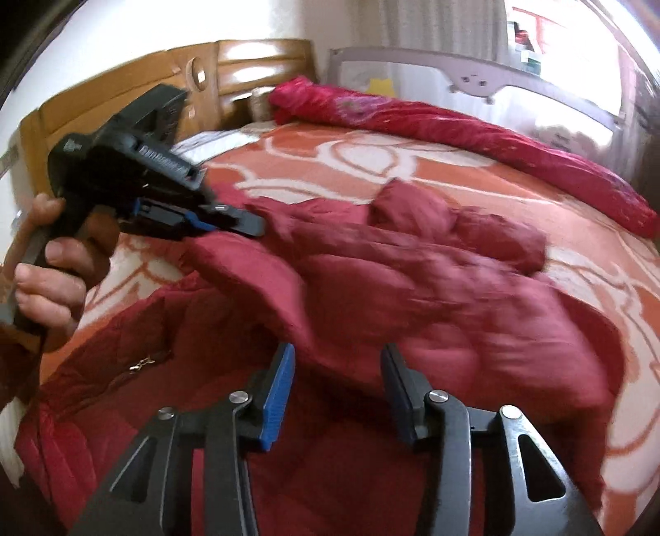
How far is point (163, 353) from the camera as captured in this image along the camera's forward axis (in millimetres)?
164

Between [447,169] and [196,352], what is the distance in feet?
2.05

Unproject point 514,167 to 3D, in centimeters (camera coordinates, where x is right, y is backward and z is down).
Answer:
(58.6, -60.8, -37.8)

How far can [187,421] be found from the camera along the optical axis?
64 millimetres

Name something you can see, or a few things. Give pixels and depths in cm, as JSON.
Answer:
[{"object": "orange-and-white bedspread", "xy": [371, 161], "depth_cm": 56.1}, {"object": "rolled red quilt", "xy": [474, 132], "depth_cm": 65.0}]

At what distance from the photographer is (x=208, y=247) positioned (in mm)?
137

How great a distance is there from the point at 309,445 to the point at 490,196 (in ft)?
1.75

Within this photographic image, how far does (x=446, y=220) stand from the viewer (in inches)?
11.53

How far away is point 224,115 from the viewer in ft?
3.17

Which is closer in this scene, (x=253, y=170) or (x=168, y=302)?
(x=168, y=302)

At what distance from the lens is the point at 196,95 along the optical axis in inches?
31.43

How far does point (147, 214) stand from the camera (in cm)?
14.9

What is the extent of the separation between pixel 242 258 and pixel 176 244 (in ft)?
0.67

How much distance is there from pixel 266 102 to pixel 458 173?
3.306 feet

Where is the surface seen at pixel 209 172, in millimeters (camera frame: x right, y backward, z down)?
(-335, -579, -298)

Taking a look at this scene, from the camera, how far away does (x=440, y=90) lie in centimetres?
102.8

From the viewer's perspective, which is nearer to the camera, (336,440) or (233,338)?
(336,440)

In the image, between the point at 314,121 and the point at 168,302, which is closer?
the point at 168,302
